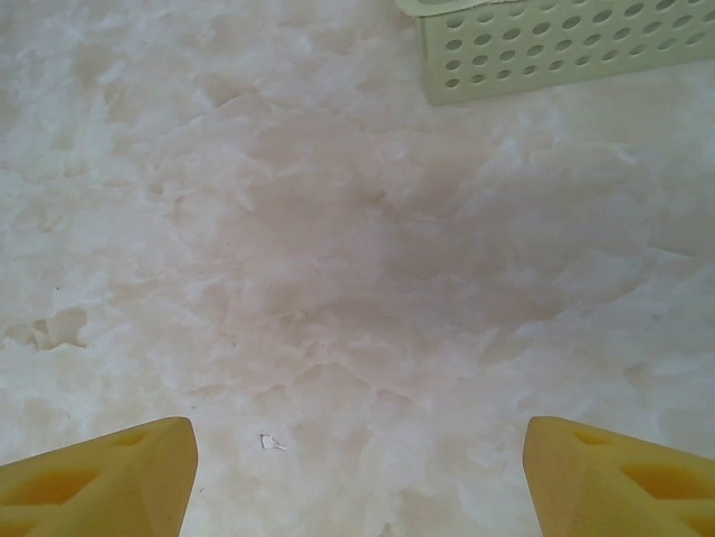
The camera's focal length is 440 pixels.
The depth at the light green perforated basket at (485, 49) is 23.5 cm.
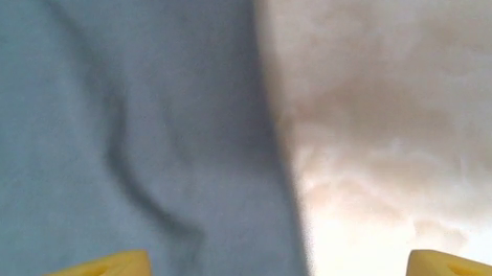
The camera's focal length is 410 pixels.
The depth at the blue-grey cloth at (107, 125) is 17.1 cm.
